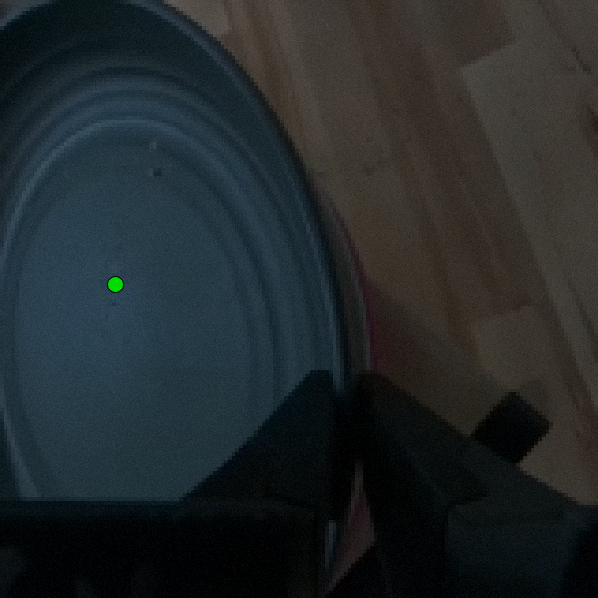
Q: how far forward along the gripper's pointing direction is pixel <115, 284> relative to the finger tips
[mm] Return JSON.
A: {"estimate_mm": 54}
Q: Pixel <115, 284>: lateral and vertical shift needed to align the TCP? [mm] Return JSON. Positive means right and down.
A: {"right_mm": -66, "down_mm": -6}
